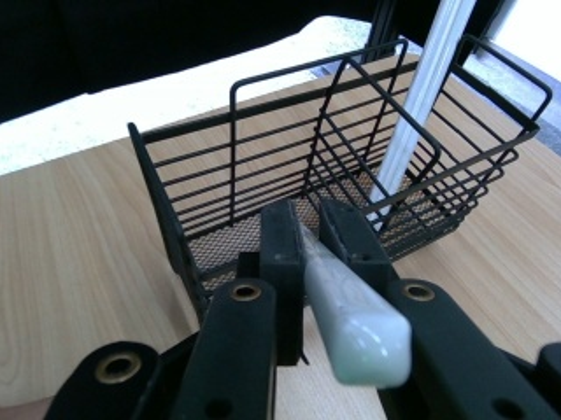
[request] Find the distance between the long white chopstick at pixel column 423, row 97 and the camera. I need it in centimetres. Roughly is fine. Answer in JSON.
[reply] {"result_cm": 24}
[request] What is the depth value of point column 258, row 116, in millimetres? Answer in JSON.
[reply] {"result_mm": 395}
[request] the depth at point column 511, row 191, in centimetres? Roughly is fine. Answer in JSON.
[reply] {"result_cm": 35}
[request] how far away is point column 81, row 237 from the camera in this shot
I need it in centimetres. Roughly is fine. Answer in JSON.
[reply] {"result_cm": 29}
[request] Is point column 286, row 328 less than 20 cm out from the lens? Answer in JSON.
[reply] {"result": true}
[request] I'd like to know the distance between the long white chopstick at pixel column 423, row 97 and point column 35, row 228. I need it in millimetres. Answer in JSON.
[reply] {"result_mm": 300}
